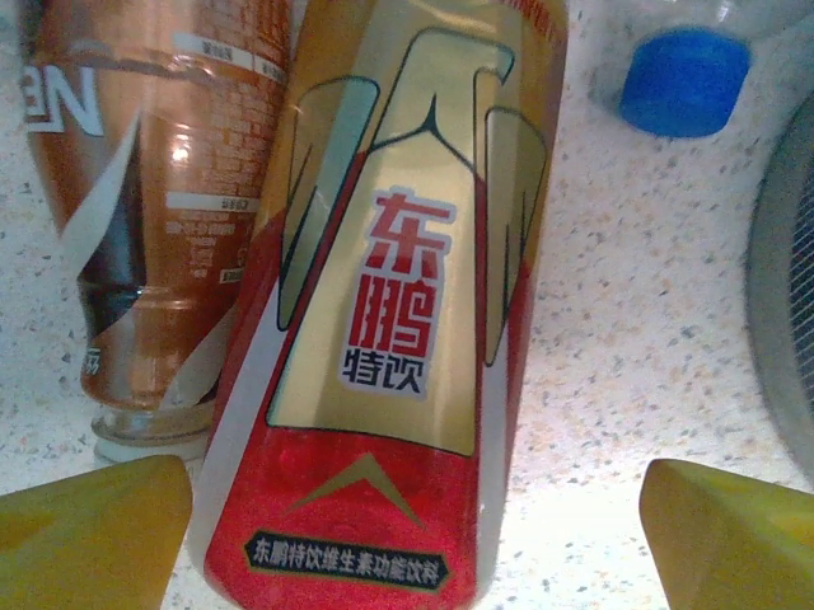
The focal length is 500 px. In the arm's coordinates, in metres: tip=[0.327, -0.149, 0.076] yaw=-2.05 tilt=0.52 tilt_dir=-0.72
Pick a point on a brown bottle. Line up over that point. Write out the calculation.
Brown bottle: at (153, 216)
Going straight down, the gripper lands at: (413, 486)
Error right in the picture ≈ -0.053 m
Error up in the picture ≈ 0.052 m
Picture right, in the arm's axes = (cos(yaw), sin(yaw)) = (cos(-2.05), sin(-2.05)) = (-0.461, -0.887)
Picture up, in the arm's axes = (-sin(yaw), cos(yaw)) = (0.887, -0.461)
Move = error right × picture right + error up × picture up = -0.053 × (-0.461, -0.887) + 0.052 × (0.887, -0.461) = (0.071, 0.023) m
Goal = tip + move = (0.327, -0.149) + (0.071, 0.023) = (0.398, -0.126) m
Distance to move = √(0.071² + 0.023²) = 0.075 m
Lined up to begin with (within 0.02 m)? 0.075 ≥ 0.02, so no
